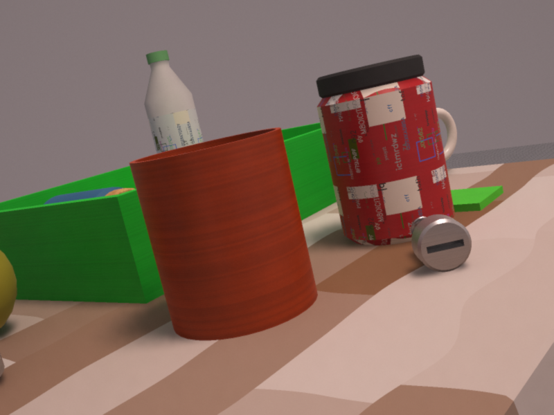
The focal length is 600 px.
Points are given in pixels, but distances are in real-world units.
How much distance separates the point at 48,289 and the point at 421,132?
0.305 m

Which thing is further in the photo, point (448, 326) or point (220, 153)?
point (220, 153)

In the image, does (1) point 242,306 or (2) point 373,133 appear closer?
(1) point 242,306

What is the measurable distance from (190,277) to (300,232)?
6.6cm

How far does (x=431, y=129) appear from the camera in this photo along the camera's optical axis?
0.410m

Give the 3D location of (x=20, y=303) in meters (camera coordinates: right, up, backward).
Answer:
(-0.209, -0.078, -0.493)

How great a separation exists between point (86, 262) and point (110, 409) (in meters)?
0.189

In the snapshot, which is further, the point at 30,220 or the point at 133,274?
the point at 30,220

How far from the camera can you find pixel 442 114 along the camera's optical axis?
24.06 inches

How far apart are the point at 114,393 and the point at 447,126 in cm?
45.5

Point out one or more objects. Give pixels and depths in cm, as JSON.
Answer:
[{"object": "jar", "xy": [383, 149], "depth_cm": 40.0}, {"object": "bolt", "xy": [440, 242], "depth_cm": 33.5}, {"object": "mug", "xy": [226, 235], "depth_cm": 30.4}]

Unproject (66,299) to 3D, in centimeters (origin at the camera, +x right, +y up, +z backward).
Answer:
(-16.1, -7.0, -46.3)

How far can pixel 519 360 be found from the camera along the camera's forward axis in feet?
0.745

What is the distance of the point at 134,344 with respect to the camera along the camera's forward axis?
13.25 inches

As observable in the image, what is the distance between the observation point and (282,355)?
0.915 ft

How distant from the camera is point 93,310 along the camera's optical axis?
0.422 metres

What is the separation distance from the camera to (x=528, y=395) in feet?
0.708

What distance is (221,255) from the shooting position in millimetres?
306
